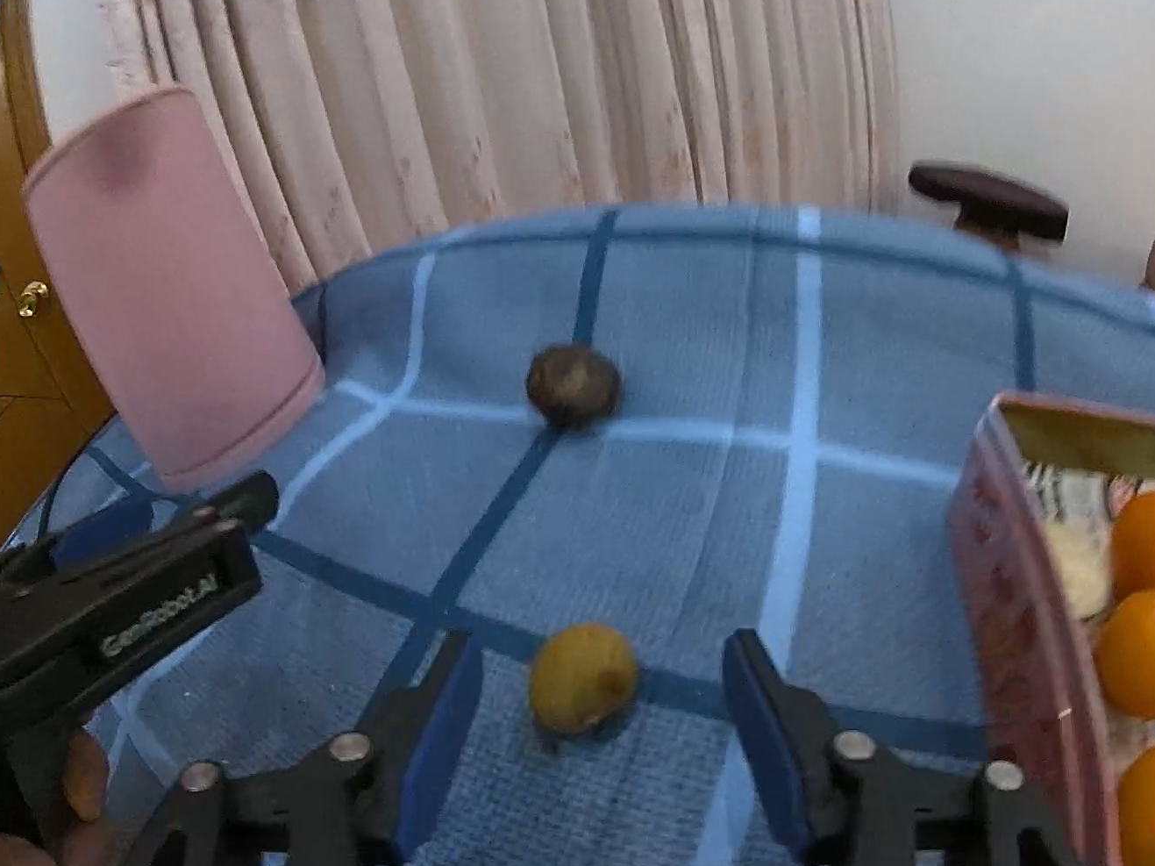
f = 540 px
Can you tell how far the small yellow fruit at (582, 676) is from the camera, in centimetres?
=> ~12.2 centimetres
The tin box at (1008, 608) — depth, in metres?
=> ~0.108 metres
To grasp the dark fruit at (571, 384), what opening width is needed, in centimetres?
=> ~4.0 centimetres
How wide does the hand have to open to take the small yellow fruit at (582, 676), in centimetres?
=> ~2.8 centimetres
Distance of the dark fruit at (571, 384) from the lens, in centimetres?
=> ~21.3 centimetres
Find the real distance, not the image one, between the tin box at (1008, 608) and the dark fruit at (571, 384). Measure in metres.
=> ~0.174 metres
